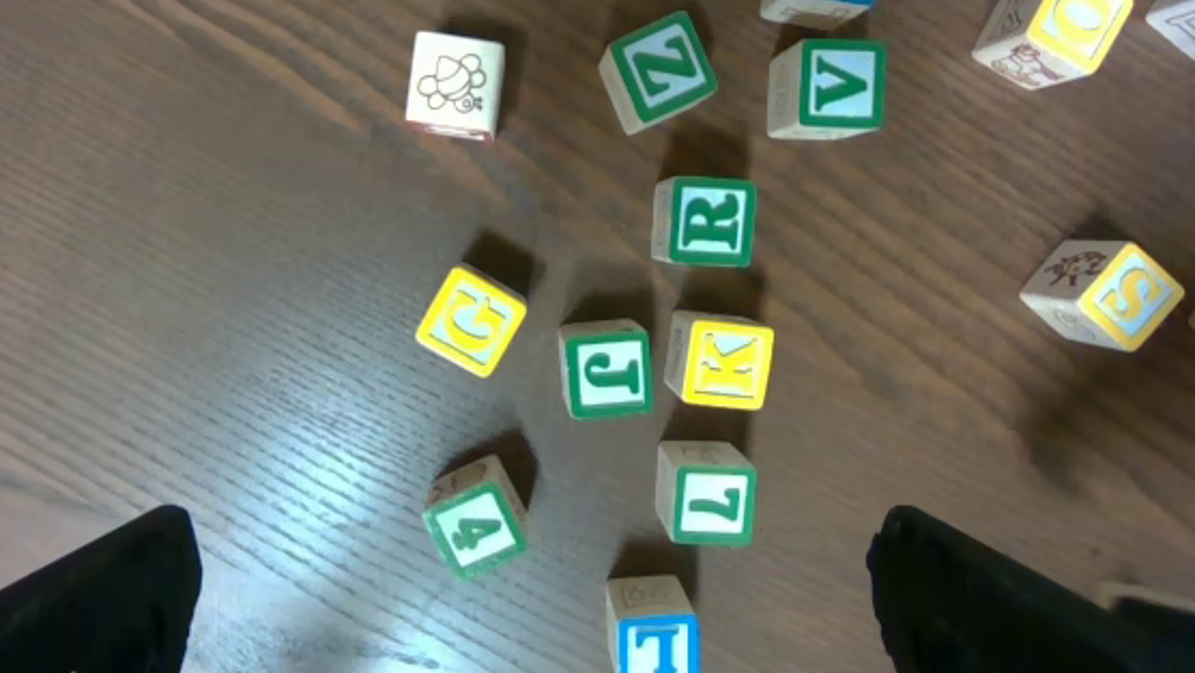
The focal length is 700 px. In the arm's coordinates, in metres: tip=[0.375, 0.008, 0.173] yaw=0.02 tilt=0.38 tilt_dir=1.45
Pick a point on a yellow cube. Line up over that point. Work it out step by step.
Yellow cube: at (473, 314)
Going straight down, the gripper lands at: (501, 363)
Error right in the picture ≈ -0.011 m
Error up in the picture ≈ 0.017 m
Picture right, in the arm's axes = (cos(yaw), sin(yaw)) = (cos(0.02), sin(0.02)) = (1.000, 0.020)
Picture up, in the arm's axes = (-sin(yaw), cos(yaw)) = (-0.020, 1.000)
Move = error right · picture right + error up · picture up = -0.011 · (1.000, 0.020) + 0.017 · (-0.020, 1.000) = (-0.011, 0.017) m
New position = tip + move = (0.375, 0.008) + (-0.011, 0.017) = (0.364, 0.025) m
Distance to move = √((-0.011)² + 0.017²) = 0.02025 m
Lined up already (within 0.02 m)? 0.02025 ≥ 0.02, so no
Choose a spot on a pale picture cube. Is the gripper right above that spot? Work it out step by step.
Pale picture cube: at (454, 63)
Going straight down, the gripper lands at: (501, 363)
Error right in the picture ≈ -0.017 m
Error up in the picture ≈ 0.102 m
Picture right, in the arm's axes = (cos(yaw), sin(yaw)) = (cos(0.02), sin(0.02)) = (1.000, 0.020)
Picture up, in the arm's axes = (-sin(yaw), cos(yaw)) = (-0.020, 1.000)
Move = error right · picture right + error up · picture up = -0.017 · (1.000, 0.020) + 0.102 · (-0.020, 1.000) = (-0.019, 0.102) m
New position = tip + move = (0.375, 0.008) + (-0.019, 0.102) = (0.356, 0.110) m
Distance to move = √((-0.019)² + 0.102²) = 0.104 m
Lined up (within 0.02 m)? 0.104 ≥ 0.02, so no
